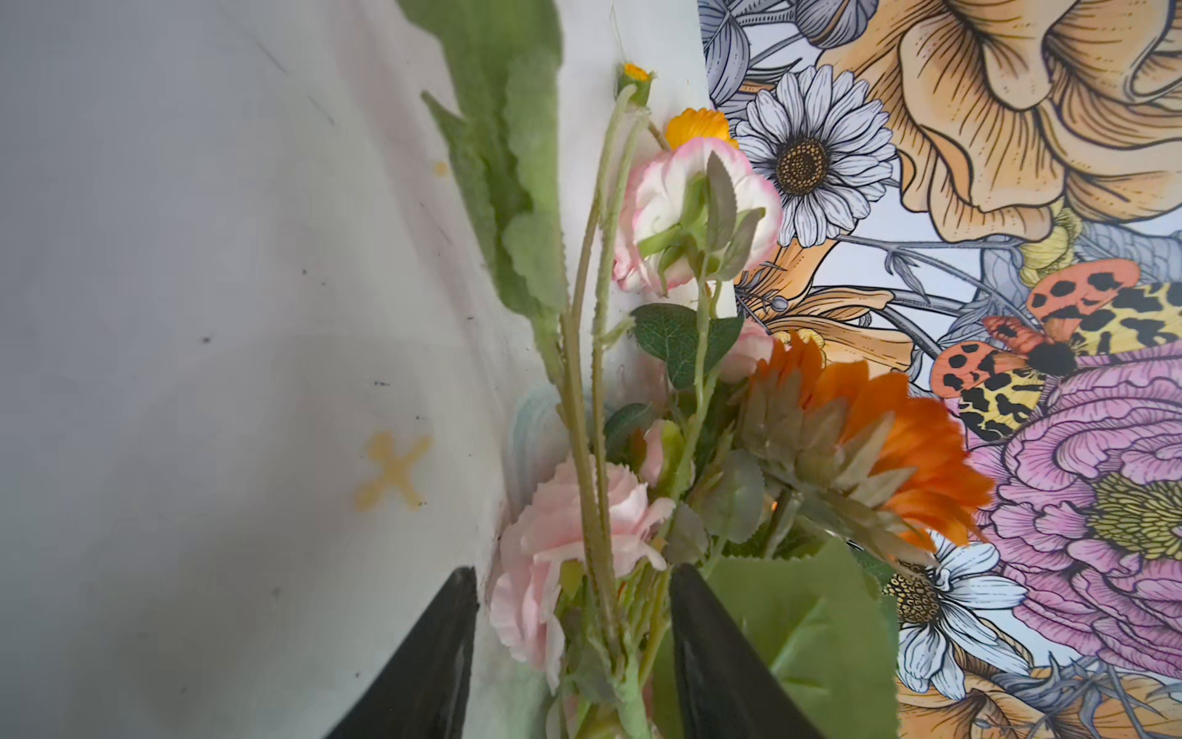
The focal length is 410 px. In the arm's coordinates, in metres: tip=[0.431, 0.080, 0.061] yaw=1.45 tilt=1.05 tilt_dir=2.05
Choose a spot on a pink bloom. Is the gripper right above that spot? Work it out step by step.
Pink bloom: at (543, 531)
Where the gripper would land: (433, 545)
Error right in the picture ≈ 0.024 m
Error up in the picture ≈ 0.001 m
Picture right, in the arm's axes = (cos(yaw), sin(yaw)) = (cos(1.45), sin(1.45)) = (0.121, 0.993)
Picture up, in the arm's axes = (-sin(yaw), cos(yaw)) = (-0.993, 0.121)
Move = error right × picture right + error up × picture up = 0.024 × (0.121, 0.993) + 0.001 × (-0.993, 0.121) = (0.002, 0.024) m
Target = tip + move = (0.431, 0.080) + (0.002, 0.024) = (0.433, 0.104) m
Length of the move = √(0.002² + 0.024²) = 0.024 m
Lined up (within 0.02 m)? 0.024 ≥ 0.02, so no
